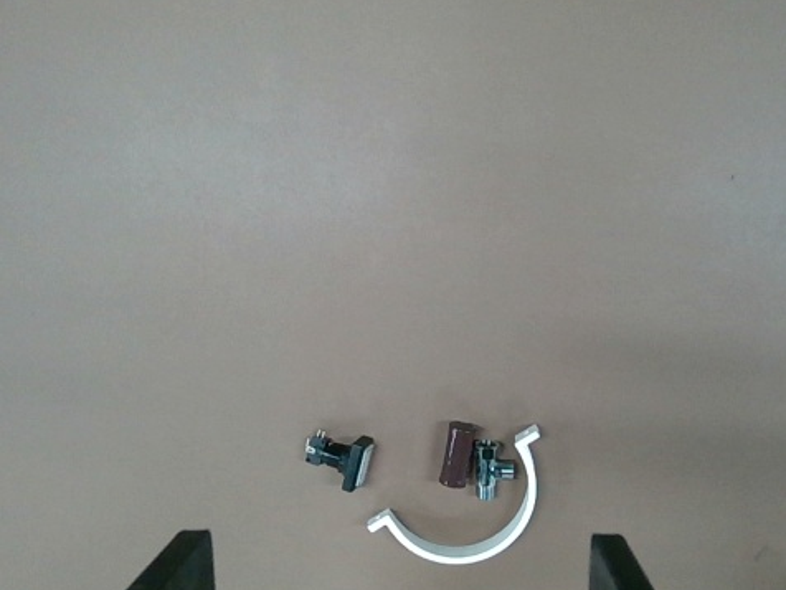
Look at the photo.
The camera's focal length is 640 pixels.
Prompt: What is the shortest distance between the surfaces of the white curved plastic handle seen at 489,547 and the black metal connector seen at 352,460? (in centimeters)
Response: 4

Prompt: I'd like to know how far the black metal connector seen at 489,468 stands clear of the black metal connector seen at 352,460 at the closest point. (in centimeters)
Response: 10

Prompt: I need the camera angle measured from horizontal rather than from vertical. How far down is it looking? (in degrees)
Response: 82

